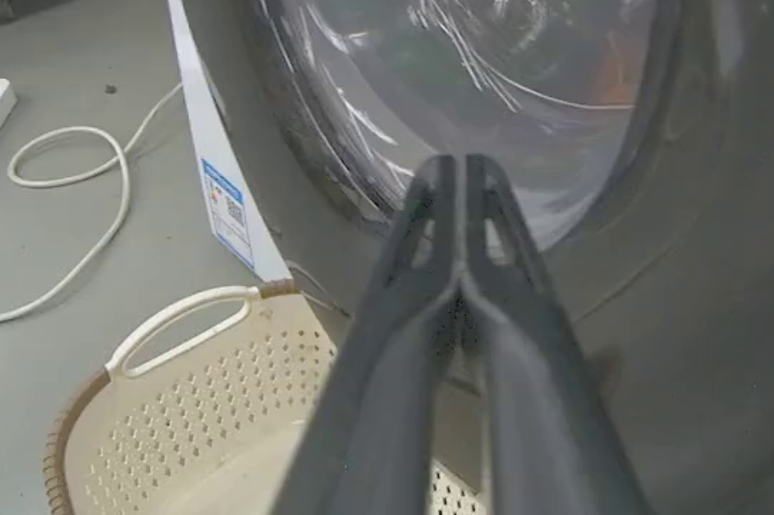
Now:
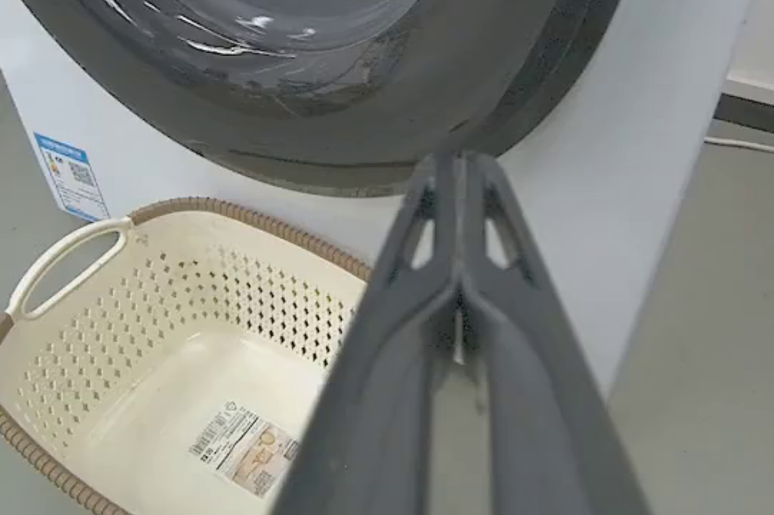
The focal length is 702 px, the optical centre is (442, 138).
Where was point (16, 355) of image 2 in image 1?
[105, 412]
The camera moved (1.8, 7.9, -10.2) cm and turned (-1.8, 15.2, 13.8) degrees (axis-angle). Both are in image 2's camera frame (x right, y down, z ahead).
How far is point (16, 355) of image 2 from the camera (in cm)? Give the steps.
Match in image 1: (105, 412)
Lens distortion: small
Corrected for the turn = (105, 412) rotated by (1.8, -15.2, -13.8) degrees = (-63, 539)
Shift in y = 539 − 355 = 184 px
Pixels from centre = 539 − 138 = 401 px
Depth = (focal length × move down − pixels from centre × move ahead) ÷ shift = (702 × 7.9 − 401 × (-10.2)) ÷ 184 = (5545.8 − (-4090.2)) ÷ 184 = 9636 ÷ 184 = 52.4 cm
